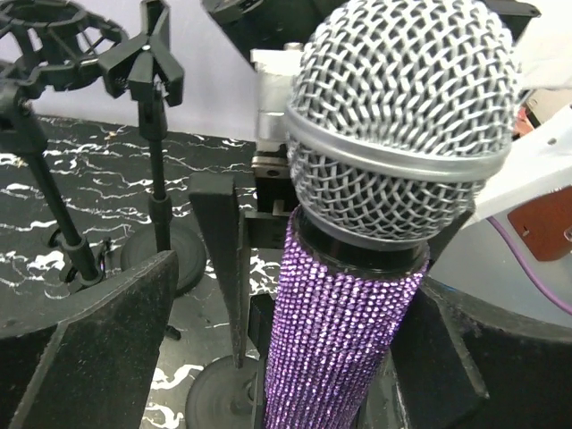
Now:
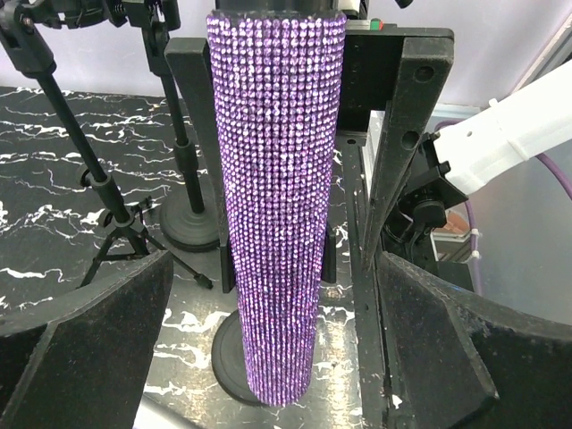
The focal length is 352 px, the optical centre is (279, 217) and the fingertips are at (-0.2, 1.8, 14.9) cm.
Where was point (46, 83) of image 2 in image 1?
[35, 161]
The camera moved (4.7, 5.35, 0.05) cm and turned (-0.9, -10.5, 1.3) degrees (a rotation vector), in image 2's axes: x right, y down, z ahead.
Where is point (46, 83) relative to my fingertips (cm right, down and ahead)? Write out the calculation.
Match in image 1: (35, 161)
Lens distortion: small
Corrected for the turn = (35, 161) rotated by (0.9, 10.5, -1.3) degrees = (119, 165)
Parallax in y = 165 - 83 = 82 px
Pixels from centre = 165 - 217 = -52 px
Depth = (focal length · move down - pixels from centre · move ahead) / parallax = (352 · 5.35 - (-52) · 0.05) / 82 = (1883.2 - (-2.6)) / 82 = 1885.8 / 82 = 23.0 cm
Right of the camera ≈ -15.5 cm
Down from the camera ≈ -8.9 cm
Offset = (right, down, depth) - fingertips = (-15.5, -8.9, 23.0) - (-0.2, 1.8, 14.9) = (-15.3, -10.7, 8.1) cm
Would the fingertips close on that exact spot? no
